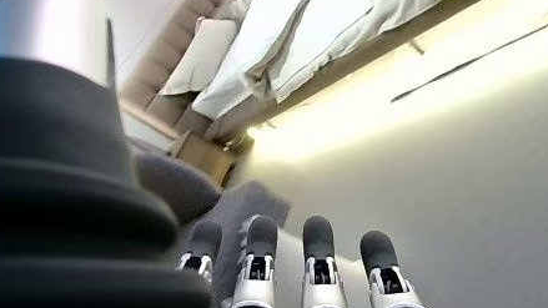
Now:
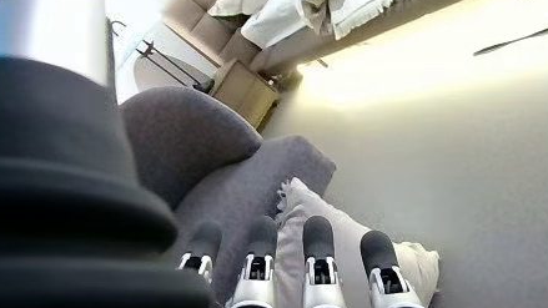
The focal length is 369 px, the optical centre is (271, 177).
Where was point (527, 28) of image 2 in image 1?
[426, 76]
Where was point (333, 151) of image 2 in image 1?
[286, 193]
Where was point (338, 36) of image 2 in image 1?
[280, 100]
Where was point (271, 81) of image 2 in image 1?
[226, 147]
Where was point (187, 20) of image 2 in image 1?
[140, 101]
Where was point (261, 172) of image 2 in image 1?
[222, 218]
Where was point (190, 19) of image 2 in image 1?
[143, 100]
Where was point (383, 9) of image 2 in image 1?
[313, 73]
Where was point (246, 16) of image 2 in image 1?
[195, 93]
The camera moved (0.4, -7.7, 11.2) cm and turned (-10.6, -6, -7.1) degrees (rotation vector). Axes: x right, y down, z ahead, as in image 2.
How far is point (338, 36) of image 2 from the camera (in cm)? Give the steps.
In image 1: (280, 100)
Lens distortion: small
Without the rotation = (280, 100) rotated by (10.6, 6, 7.1) degrees = (335, 28)
Parallax in y = 28 − 36 = -8 px, too small to triangulate
Estimated depth ≈ 149.5 cm
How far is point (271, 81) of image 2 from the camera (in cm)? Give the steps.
In image 1: (226, 147)
Lens distortion: small
Without the rotation = (226, 147) rotated by (10.6, 6, 7.1) degrees = (272, 74)
Parallax in y = 74 − 81 = -7 px, too small to triangulate
Estimated depth ≈ 226.6 cm
